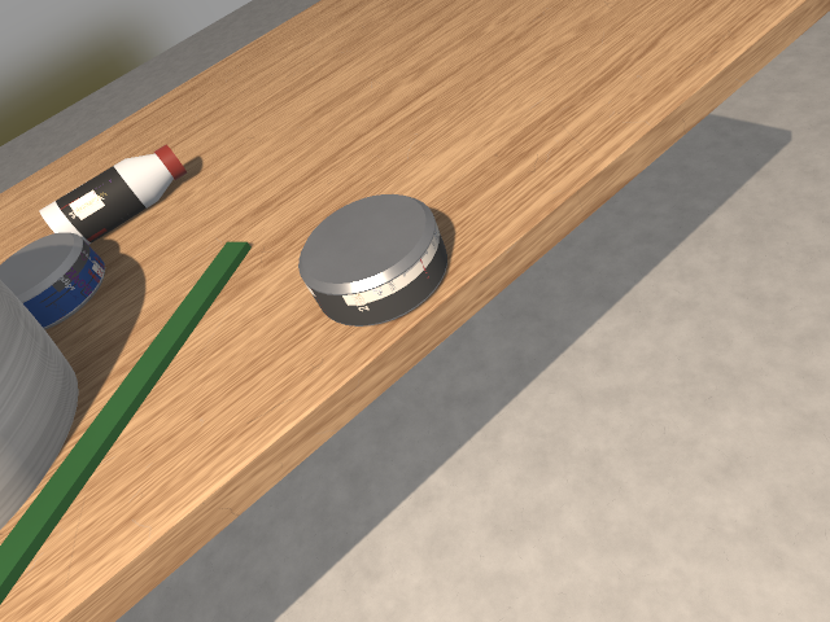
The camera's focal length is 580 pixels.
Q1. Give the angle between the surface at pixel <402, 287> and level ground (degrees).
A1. 90

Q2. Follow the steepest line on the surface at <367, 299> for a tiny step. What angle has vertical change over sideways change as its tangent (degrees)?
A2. 90

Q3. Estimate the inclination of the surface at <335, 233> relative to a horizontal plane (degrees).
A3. 0

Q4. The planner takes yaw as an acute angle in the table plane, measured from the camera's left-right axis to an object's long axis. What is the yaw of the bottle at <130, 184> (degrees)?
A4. 36

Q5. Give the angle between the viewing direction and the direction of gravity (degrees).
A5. 47

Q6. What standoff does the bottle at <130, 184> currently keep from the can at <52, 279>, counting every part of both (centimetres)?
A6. 0.4

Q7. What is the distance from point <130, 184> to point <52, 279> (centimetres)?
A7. 11.7

